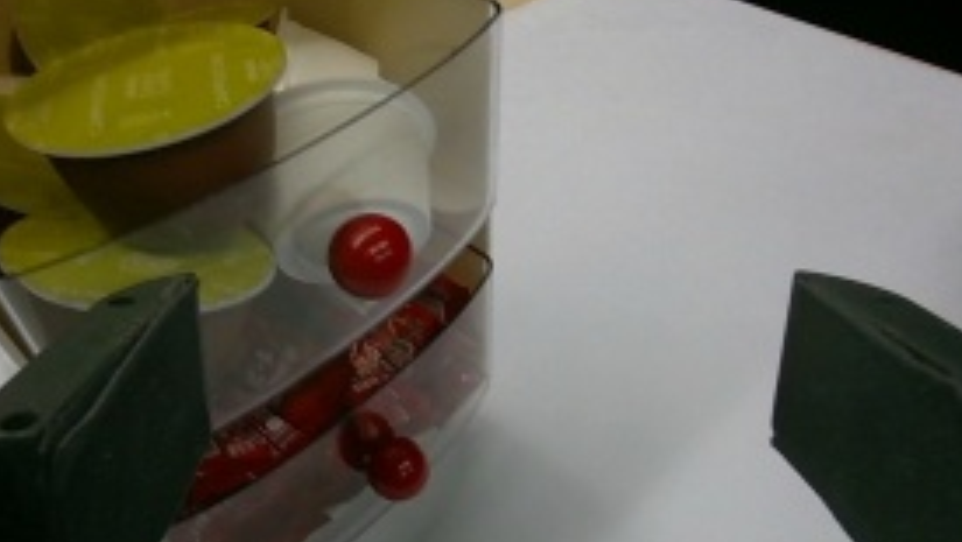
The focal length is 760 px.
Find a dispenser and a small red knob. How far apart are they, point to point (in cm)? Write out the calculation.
Dispenser: pixel (218, 68), depth: about 15.8 cm
Small red knob: pixel (369, 253), depth: about 14.7 cm
Offset across the image: about 5.0 cm
Depth offset = 15.8 - 14.7 = 1.1 cm
Total distance = sqrt(offset across the image^2 + depth offset^2) = sqrt(5.0^2 + 1.1^2) = 5.1 cm
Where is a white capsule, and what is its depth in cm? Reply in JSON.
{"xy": [348, 173], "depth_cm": 14.7}
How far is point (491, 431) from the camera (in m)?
0.283
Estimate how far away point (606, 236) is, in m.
0.358
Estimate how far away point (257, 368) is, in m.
0.161
